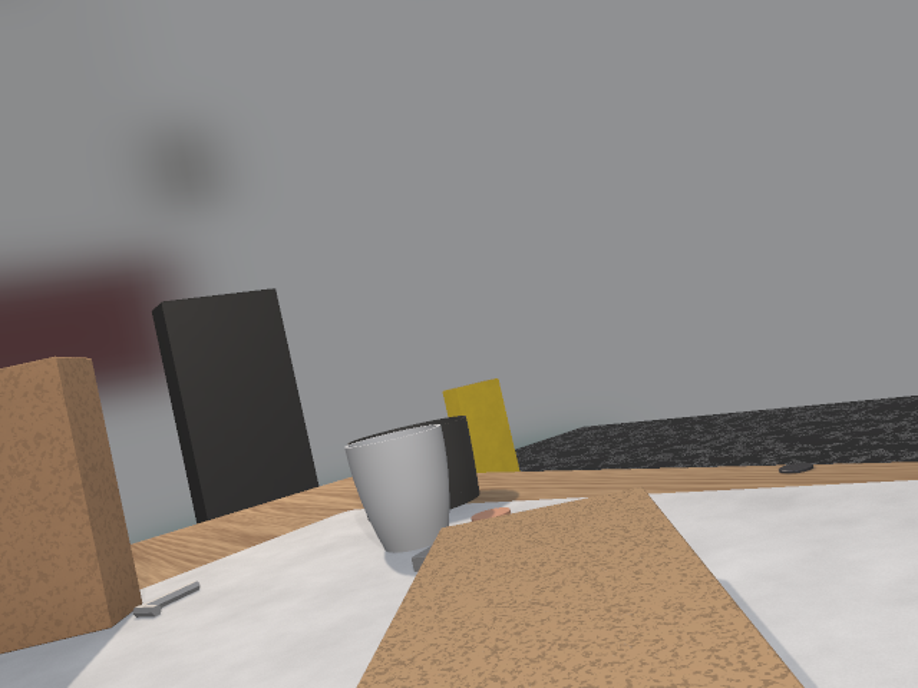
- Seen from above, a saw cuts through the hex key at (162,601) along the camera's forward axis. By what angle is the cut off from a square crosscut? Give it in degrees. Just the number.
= 61
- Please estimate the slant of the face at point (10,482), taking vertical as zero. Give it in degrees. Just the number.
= 0
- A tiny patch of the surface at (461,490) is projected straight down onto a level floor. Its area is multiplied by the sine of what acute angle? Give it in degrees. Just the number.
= 4
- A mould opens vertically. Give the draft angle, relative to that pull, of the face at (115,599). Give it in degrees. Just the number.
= 0
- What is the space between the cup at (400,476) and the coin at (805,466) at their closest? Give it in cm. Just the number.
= 23
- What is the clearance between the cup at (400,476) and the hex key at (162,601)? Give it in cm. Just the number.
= 14
